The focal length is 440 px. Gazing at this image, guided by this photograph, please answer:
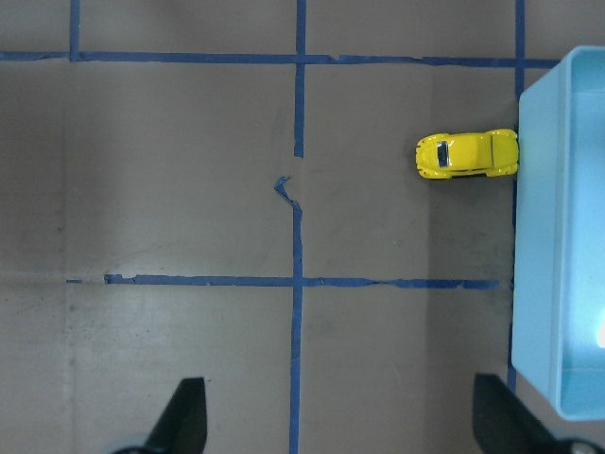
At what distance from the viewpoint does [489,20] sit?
47.0cm

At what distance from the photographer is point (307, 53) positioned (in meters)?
0.469

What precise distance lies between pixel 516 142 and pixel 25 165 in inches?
20.69

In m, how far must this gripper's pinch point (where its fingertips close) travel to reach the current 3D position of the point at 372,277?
0.324

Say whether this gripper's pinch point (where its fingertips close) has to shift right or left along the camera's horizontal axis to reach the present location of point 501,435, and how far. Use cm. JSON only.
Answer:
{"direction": "right", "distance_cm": 4.4}

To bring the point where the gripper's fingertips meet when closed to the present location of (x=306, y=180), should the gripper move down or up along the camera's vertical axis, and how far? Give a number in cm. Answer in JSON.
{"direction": "up", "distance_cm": 10.8}

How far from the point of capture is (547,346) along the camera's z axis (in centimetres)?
39.7

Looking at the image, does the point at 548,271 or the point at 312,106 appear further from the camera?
the point at 312,106

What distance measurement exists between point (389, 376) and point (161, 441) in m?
0.410

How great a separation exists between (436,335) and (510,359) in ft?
0.288

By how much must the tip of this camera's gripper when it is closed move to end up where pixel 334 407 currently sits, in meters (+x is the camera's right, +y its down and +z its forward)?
(0.018, 0.142, 0.323)

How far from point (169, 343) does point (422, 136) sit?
0.357 meters

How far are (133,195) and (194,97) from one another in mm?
124

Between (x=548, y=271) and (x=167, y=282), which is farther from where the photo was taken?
(x=167, y=282)

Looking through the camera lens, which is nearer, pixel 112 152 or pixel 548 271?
pixel 548 271

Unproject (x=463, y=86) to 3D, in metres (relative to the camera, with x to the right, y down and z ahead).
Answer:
(0.168, -0.149, 0.473)

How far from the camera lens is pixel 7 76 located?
0.468 meters

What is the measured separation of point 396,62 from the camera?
18.53 inches

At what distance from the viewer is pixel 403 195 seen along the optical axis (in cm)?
47.6

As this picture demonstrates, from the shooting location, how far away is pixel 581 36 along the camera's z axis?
0.471 m

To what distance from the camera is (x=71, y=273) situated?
0.476 metres

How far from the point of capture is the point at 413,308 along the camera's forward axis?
48.0 cm

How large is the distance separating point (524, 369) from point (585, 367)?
0.091 metres

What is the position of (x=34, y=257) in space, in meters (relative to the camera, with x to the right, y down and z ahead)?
(-0.299, 0.037, 0.476)

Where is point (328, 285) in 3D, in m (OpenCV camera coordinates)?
(0.022, 0.067, 0.478)
